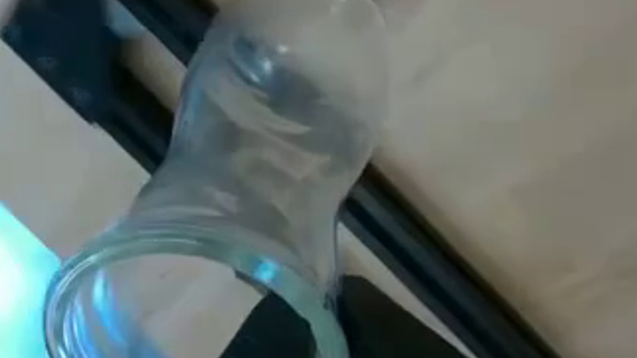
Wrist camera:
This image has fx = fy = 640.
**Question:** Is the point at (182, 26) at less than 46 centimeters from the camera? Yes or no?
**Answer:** Yes.

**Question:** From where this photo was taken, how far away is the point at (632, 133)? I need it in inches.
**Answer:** I'd estimate 9.6 inches.

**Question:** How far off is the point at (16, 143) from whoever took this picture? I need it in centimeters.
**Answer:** It's 31.6 centimeters away.

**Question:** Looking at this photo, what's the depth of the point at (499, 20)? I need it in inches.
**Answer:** I'd say 9.4 inches.

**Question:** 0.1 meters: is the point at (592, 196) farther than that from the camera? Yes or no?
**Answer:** Yes.

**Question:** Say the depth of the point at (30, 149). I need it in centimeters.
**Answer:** 31.5 centimeters or so.

